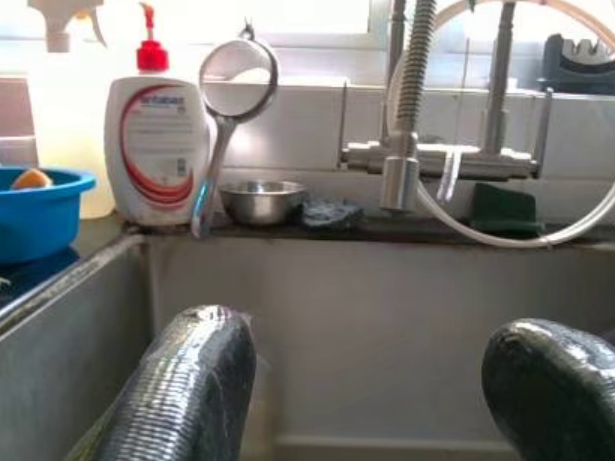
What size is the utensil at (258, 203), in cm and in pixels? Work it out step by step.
Real size ~ 7.5 cm
Endpoints: (222, 203), (302, 203)
Size in pixels = 302 - 222 = 80 px
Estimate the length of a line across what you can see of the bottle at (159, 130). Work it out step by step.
Real size ~ 16.0 cm
Endpoints: (159, 42), (159, 224)
Size in pixels = 224 - 42 = 182 px
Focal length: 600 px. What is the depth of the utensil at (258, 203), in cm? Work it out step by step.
Depth = focal length * real size / size in pixels = 600 * 7.5 / 80 = 56.2 cm
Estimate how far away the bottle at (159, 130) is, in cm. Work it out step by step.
Depth = focal length * real size / size in pixels = 600 * 16.0 / 182 = 52.7 cm
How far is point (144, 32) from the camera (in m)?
0.543
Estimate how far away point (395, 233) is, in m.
0.564
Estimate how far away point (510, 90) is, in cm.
55.9
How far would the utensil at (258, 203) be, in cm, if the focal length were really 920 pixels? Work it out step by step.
Depth = focal length * real size / size in pixels = 920 * 7.5 / 80 = 86.2 cm
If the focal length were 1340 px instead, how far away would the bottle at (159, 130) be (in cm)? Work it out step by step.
Depth = focal length * real size / size in pixels = 1340 * 16.0 / 182 = 117.8 cm
